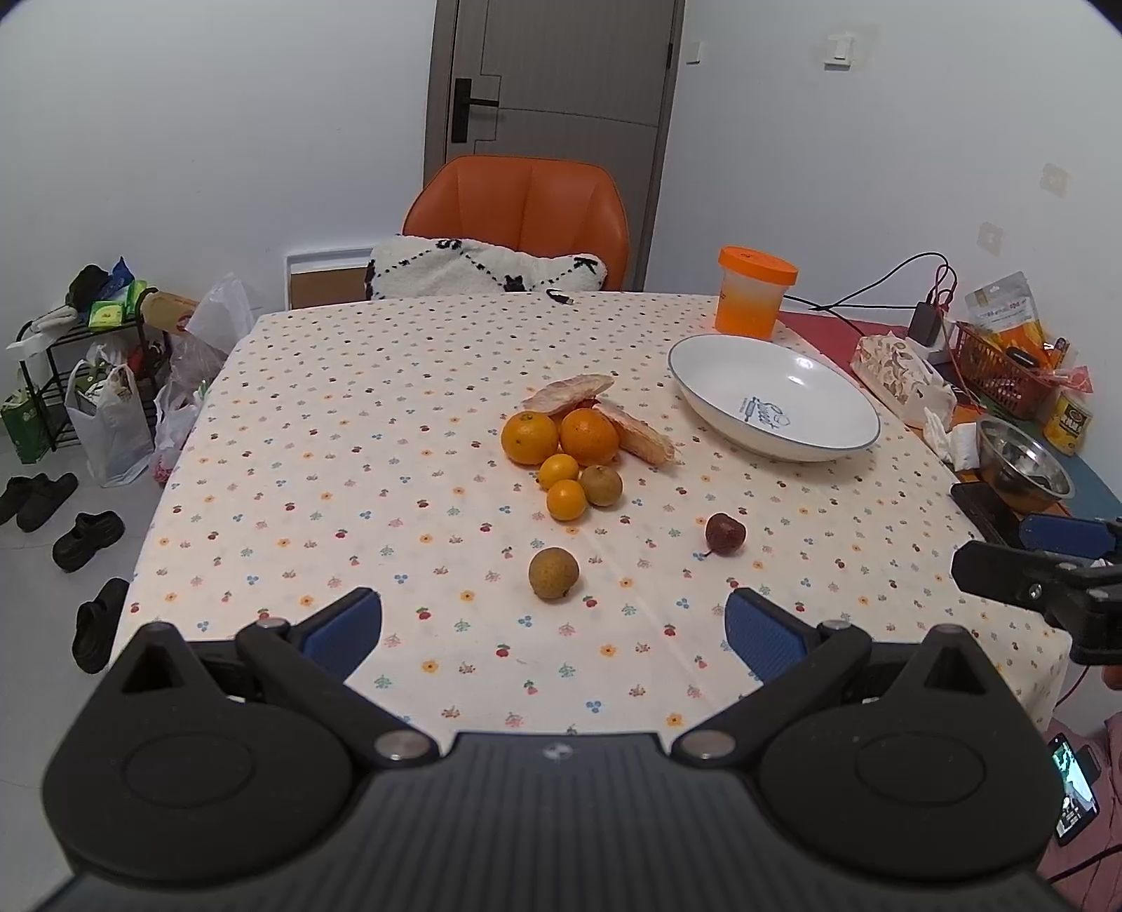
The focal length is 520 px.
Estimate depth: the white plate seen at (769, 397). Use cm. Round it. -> 48 cm
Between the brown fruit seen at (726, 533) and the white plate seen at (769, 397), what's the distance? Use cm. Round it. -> 23 cm
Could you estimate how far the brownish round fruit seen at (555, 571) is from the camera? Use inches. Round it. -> 10 in
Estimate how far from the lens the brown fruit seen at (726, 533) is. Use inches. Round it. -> 12 in
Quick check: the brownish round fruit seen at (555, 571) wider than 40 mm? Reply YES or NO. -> NO
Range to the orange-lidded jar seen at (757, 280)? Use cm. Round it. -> 55 cm
